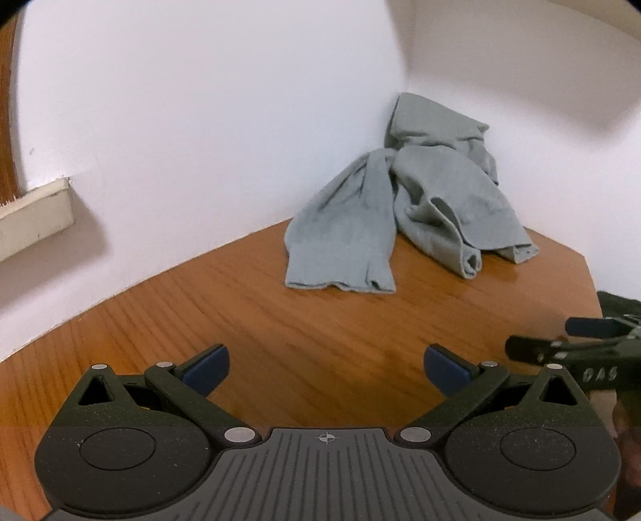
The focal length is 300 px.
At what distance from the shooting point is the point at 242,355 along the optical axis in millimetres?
176

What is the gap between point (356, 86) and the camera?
35.3 cm

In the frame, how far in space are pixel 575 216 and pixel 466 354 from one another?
40.5 cm

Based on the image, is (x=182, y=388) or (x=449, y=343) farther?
(x=449, y=343)

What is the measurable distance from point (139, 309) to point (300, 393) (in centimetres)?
14.1

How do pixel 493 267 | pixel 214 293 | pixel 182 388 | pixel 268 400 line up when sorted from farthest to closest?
pixel 493 267 → pixel 214 293 → pixel 268 400 → pixel 182 388

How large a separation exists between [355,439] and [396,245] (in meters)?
0.285

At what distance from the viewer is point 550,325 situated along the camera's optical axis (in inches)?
9.05

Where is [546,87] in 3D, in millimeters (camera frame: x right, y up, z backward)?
(372, 313, -326)

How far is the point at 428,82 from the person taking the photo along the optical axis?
0.436 meters

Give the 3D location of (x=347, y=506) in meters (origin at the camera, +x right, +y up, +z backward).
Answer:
(0.004, -0.039, -0.039)

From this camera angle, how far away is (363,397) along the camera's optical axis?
0.524 feet

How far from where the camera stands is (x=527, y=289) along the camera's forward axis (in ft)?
0.909

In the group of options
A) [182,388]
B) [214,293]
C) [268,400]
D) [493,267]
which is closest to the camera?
[182,388]

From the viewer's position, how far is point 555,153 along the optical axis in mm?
358

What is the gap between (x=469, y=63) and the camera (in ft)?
1.258

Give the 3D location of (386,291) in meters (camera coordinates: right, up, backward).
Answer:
(0.050, -0.015, -0.244)

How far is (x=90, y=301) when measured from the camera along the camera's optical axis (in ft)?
0.627

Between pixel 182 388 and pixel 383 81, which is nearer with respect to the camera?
pixel 182 388

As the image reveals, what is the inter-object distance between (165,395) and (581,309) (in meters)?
0.395

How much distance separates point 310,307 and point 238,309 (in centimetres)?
5.3

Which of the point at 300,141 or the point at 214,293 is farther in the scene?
the point at 300,141

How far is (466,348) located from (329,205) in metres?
0.242
